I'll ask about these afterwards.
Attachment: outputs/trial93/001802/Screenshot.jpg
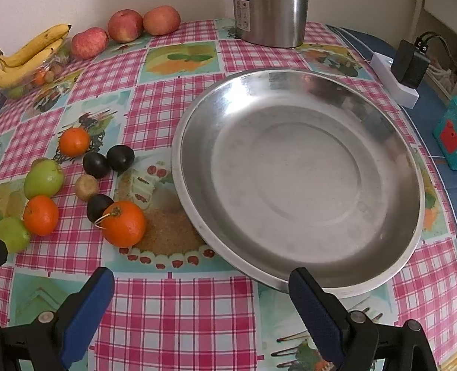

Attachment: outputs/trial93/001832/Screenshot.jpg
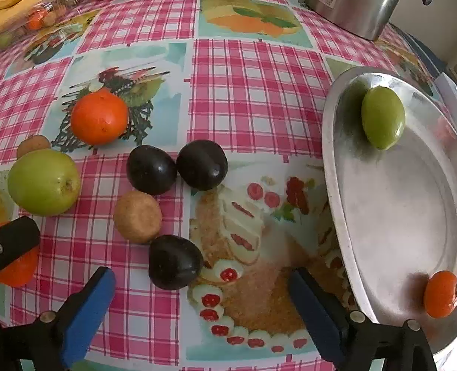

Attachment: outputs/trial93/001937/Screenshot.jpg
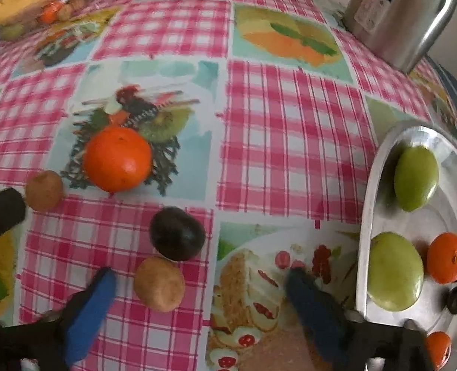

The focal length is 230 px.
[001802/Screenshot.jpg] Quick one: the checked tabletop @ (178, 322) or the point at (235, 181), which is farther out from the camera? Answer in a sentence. For the point at (235, 181) versus the checked tabletop @ (178, 322), the deeper object is the point at (235, 181).
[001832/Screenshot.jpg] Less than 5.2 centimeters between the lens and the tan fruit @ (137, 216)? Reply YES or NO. NO
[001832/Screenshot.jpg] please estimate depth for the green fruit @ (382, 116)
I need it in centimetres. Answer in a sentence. From the lens, the green fruit @ (382, 116) is about 13.4 centimeters away.
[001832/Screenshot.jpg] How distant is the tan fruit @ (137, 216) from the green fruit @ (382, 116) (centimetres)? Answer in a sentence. The straight-line distance between the green fruit @ (382, 116) and the tan fruit @ (137, 216) is 17.2 centimeters.
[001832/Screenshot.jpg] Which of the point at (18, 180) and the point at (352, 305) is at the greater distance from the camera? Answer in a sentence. Comparing the point at (18, 180) with the point at (352, 305), the object at greater depth is the point at (352, 305).
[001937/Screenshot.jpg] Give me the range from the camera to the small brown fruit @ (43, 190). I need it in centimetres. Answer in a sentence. The camera sees the small brown fruit @ (43, 190) at a depth of 9.7 centimeters.
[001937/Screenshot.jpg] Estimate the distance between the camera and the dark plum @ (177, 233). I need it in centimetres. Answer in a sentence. Measured from the camera, the dark plum @ (177, 233) is 9.6 centimeters away.
